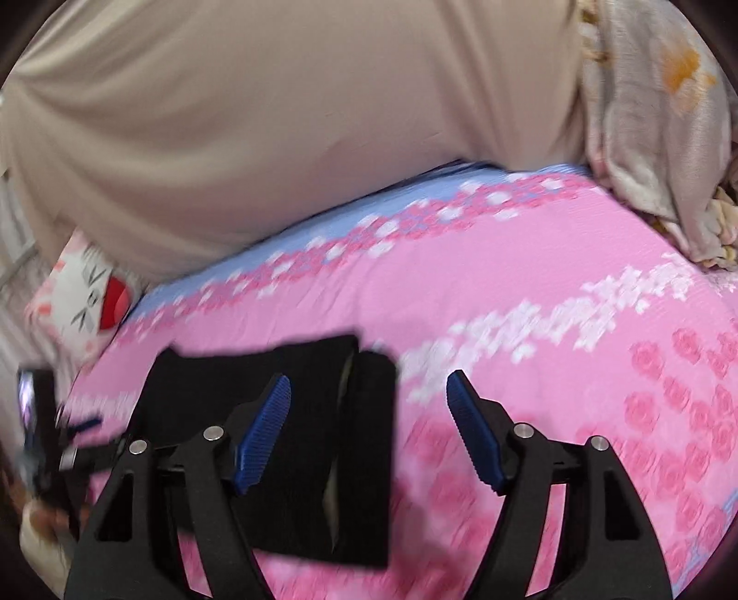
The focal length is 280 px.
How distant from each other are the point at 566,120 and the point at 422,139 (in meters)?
0.279

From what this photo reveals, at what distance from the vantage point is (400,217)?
1.457ft

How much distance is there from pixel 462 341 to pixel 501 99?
396 millimetres

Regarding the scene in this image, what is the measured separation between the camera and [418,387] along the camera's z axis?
21.5 centimetres

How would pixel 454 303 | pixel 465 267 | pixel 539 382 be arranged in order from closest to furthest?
1. pixel 539 382
2. pixel 454 303
3. pixel 465 267

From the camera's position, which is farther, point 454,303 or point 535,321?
point 454,303

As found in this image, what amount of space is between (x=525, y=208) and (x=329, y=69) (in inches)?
13.88

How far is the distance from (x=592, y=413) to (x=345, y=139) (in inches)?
18.15

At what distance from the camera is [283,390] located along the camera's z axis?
109 mm

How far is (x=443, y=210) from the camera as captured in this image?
418 millimetres

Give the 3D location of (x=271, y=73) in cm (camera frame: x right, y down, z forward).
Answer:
(-14.0, -33.6, 30.4)

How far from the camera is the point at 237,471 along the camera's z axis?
61mm

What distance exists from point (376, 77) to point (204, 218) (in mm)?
414

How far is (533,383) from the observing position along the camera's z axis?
17.8 centimetres

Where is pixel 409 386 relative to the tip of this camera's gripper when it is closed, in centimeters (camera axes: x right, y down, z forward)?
(3.3, 3.2, 9.0)

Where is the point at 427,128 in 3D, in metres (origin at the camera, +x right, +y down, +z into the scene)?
(0.100, -0.285, 0.401)

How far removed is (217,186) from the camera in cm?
42.6

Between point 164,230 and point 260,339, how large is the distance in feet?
1.433

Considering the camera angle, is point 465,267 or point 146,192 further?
point 146,192

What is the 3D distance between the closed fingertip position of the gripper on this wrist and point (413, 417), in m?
0.090

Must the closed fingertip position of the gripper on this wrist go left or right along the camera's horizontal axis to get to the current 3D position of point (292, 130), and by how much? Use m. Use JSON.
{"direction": "left", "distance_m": 0.115}

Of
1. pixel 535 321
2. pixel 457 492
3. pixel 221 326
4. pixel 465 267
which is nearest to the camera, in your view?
pixel 457 492

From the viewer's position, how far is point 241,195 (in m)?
0.452

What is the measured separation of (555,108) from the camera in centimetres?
32.0

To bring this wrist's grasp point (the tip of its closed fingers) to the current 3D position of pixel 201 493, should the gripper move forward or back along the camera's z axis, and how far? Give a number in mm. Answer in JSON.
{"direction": "back", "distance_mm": 81}

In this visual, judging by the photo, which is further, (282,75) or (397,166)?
(397,166)

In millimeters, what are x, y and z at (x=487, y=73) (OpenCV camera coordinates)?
(189, -355, 306)
